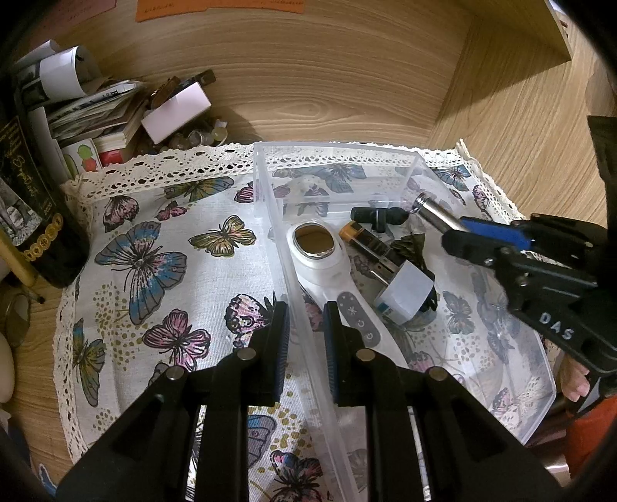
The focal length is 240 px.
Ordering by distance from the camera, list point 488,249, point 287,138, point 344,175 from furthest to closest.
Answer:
1. point 287,138
2. point 344,175
3. point 488,249

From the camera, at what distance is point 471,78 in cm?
27.1

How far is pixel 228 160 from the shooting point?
22.4 centimetres

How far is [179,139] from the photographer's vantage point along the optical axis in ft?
0.66

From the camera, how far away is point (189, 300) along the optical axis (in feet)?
0.51

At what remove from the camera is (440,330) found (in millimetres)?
175

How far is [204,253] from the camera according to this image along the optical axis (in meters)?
0.18

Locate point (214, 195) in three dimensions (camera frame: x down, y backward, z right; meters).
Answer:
(-0.055, -0.223, -0.094)

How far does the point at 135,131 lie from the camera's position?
16.9cm

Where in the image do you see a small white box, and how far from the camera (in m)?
(176, 110), 0.181 m

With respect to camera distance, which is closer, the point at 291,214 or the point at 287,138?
the point at 291,214

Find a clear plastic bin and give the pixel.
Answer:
(270, 216)

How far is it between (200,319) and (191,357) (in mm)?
28

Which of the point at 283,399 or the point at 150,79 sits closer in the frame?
the point at 283,399

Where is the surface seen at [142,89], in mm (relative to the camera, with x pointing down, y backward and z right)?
(-176, -166, -182)

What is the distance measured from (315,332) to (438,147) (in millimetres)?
454

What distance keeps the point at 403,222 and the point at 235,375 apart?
0.726 feet

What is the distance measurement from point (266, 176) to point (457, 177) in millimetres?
367

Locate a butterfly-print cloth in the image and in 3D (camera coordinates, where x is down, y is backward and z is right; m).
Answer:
(162, 247), at (-0.002, -0.174, -0.124)

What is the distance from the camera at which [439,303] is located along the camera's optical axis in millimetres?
192
